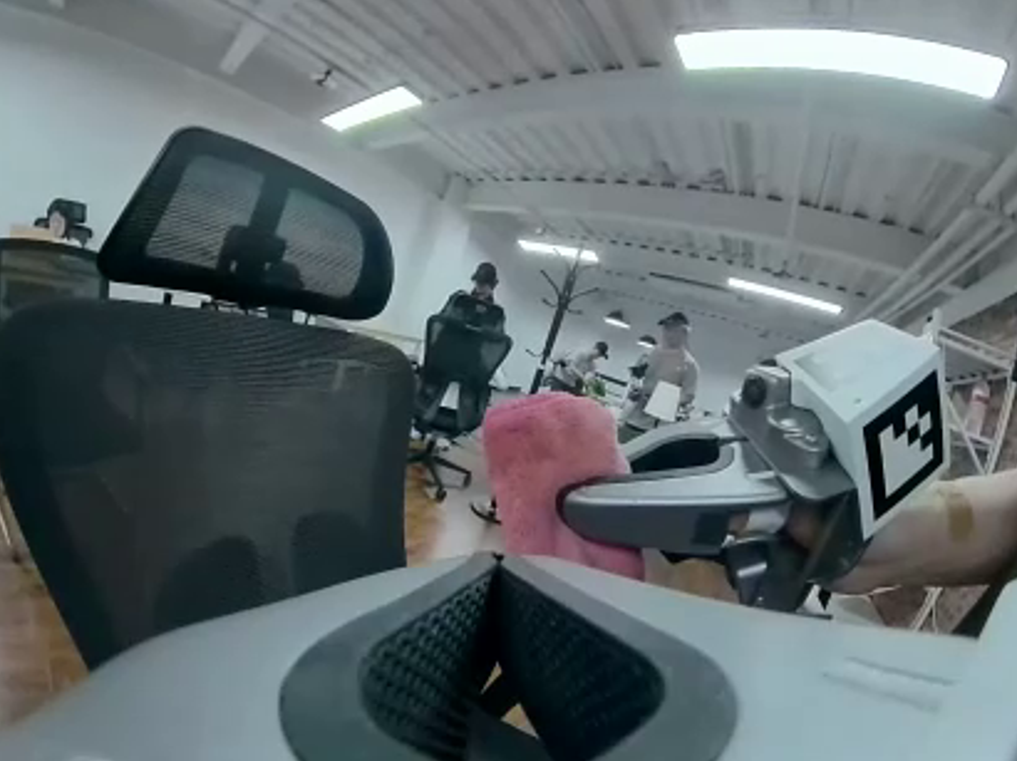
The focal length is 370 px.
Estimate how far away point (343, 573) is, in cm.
41.7
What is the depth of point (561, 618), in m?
0.080
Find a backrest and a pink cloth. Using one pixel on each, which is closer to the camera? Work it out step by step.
Backrest: at (467, 355), depth ≈ 202.2 cm
Pink cloth: at (544, 444), depth ≈ 18.2 cm
Compare the depths: 18.2 < 202.2
Answer: pink cloth
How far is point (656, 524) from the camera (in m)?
0.159
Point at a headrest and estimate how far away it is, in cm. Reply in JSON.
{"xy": [224, 219], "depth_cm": 30.5}
